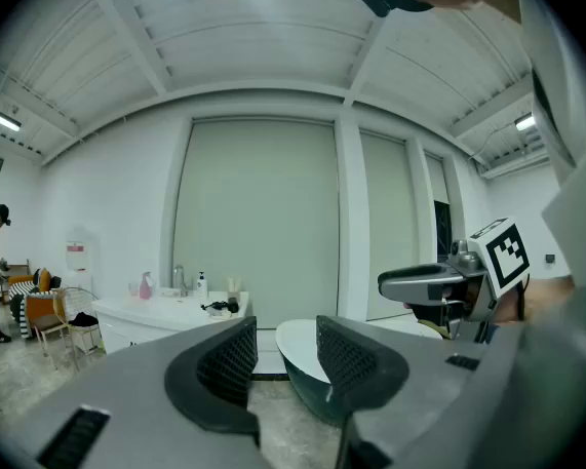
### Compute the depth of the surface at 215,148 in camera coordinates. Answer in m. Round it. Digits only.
1.38

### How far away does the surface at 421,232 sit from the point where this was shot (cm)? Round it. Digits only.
154

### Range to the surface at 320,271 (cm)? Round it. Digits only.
141

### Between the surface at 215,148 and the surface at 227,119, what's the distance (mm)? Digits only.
398

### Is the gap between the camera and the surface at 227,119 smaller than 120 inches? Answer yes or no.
Yes.

